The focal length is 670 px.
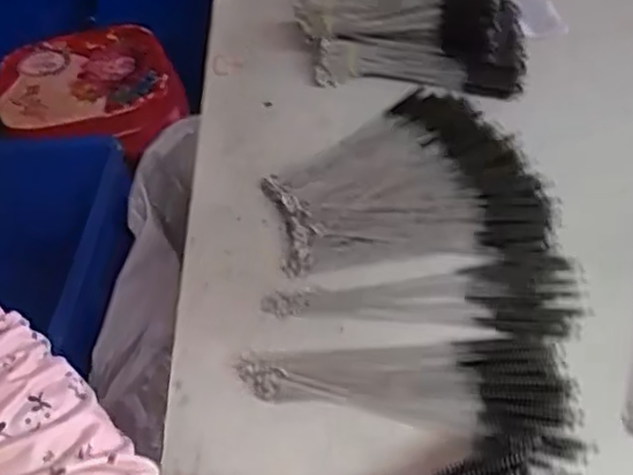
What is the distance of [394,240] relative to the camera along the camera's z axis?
0.510 meters

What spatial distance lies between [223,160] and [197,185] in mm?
31

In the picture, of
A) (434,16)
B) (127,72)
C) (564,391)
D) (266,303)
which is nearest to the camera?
(564,391)

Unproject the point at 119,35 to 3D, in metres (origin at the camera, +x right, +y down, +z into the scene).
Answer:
(-0.344, -0.354, 1.197)

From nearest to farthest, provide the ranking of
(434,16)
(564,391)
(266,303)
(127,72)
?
1. (564,391)
2. (266,303)
3. (434,16)
4. (127,72)

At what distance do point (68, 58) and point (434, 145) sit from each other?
0.835 m

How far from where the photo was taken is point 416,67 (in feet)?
2.116

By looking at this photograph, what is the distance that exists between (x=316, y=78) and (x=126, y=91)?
52.3 cm

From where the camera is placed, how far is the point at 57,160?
0.954 m

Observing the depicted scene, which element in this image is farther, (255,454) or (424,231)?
(424,231)

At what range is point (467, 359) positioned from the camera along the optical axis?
0.432 m

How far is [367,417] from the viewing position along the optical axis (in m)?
0.423

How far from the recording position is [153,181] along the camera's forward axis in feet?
3.166

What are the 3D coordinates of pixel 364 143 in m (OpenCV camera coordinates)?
(0.043, -0.082, 0.588)

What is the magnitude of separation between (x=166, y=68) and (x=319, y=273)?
75.0 cm

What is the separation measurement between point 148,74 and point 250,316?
750 millimetres

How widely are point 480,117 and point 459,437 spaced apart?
292 millimetres

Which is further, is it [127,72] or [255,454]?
[127,72]

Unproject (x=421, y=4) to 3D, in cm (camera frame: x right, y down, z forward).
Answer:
(9.9, -22.0, 62.8)

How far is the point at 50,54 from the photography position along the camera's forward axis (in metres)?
1.179

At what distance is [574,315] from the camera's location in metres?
0.457

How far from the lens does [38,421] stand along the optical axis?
29.2 centimetres

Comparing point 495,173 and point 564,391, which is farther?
point 495,173
